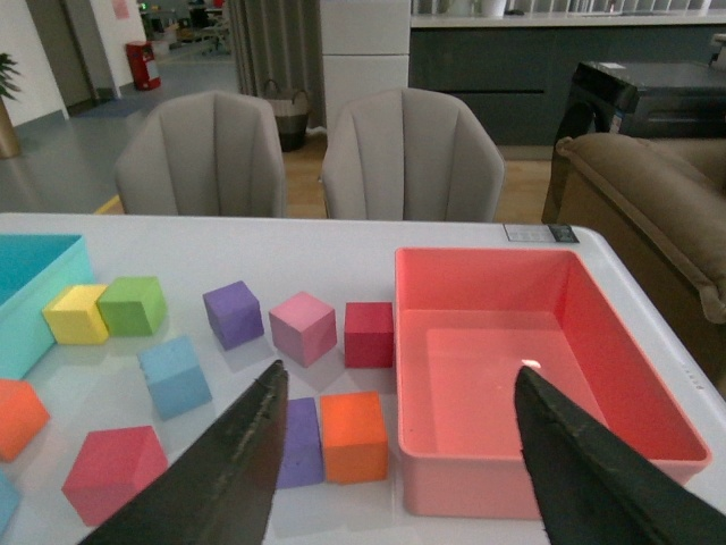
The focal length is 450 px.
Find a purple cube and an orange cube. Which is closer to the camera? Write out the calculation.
Purple cube: pixel (233, 307), depth ≈ 59.3 cm
Orange cube: pixel (352, 417), depth ≈ 44.1 cm
Compare the depths: 44.1 < 59.3
Answer: orange cube
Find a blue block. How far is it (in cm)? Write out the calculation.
Pixel: (177, 385)
Endpoints: (162, 344), (187, 410)
Size in pixels = √((187 − 162)² + (410 − 344)²) = 71 px
True size ≈ 8.2 cm
Distance = focal length × true size / size in pixels = 450 × 8.2 / 71 = 52.0 cm
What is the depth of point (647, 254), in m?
1.168
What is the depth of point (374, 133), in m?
1.171
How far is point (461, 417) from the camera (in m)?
0.509
